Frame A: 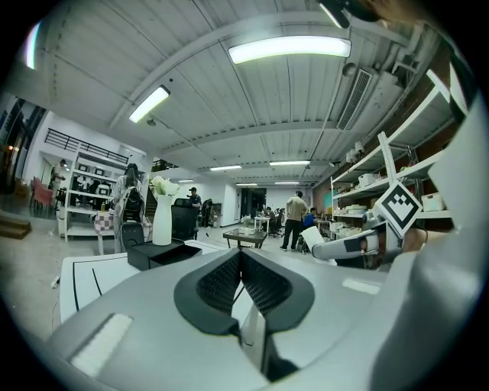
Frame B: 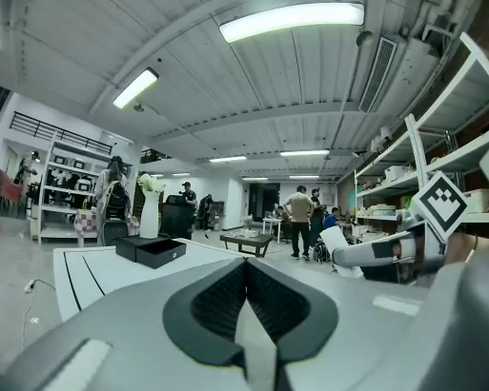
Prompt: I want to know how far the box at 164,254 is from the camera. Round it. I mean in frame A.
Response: ~0.4 meters

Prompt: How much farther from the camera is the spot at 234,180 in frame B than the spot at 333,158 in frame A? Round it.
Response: 1.9 meters

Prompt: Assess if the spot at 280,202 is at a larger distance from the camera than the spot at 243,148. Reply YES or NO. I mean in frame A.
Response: YES

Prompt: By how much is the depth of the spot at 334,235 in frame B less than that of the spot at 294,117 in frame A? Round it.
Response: 1.8 meters

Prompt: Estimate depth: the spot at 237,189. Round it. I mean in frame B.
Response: ~5.3 meters

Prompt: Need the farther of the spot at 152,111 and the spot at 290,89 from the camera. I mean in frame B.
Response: The spot at 152,111

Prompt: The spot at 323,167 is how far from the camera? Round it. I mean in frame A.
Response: ~3.9 meters

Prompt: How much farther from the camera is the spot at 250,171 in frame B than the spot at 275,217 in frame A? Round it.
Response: 1.0 meters

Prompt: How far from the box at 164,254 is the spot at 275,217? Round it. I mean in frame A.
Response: ~4.6 meters

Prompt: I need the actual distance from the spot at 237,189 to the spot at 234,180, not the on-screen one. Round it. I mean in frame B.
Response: ~0.4 meters

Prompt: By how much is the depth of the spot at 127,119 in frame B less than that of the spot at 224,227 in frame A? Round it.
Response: 2.7 meters

